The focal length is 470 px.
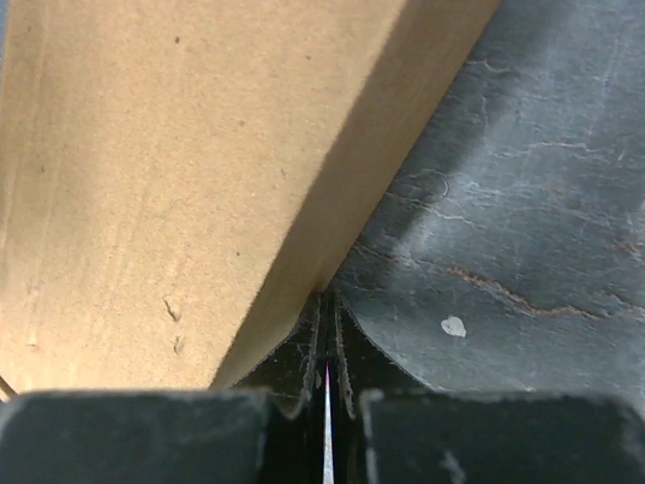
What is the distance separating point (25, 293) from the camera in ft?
0.456

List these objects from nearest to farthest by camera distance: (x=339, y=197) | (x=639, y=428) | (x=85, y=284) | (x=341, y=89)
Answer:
(x=639, y=428), (x=341, y=89), (x=339, y=197), (x=85, y=284)

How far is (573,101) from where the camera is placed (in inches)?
4.23

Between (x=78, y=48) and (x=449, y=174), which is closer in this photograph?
(x=78, y=48)

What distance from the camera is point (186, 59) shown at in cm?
9.2

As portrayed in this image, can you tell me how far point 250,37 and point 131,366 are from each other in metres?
0.090

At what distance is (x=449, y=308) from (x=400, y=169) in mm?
42

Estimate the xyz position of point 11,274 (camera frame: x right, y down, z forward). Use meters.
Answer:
(-0.092, 0.010, 0.140)

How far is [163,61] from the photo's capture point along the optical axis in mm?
94

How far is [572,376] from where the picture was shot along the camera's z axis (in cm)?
12.2

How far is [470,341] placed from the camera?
0.134m

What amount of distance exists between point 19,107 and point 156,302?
0.200ft

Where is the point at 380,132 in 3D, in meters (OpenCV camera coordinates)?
(0.012, -0.023, 0.098)

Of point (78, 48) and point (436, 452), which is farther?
point (78, 48)

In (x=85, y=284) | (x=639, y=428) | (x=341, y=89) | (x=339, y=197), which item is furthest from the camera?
(x=85, y=284)

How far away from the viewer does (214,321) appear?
108 mm

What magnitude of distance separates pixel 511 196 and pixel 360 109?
5.6cm

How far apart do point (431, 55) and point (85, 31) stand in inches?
2.92

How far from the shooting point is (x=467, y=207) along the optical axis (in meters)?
0.125

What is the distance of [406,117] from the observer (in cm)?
10.6

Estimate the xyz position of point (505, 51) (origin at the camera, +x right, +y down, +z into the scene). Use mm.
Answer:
(44, -46, 112)

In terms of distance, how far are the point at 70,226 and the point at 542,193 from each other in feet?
0.394
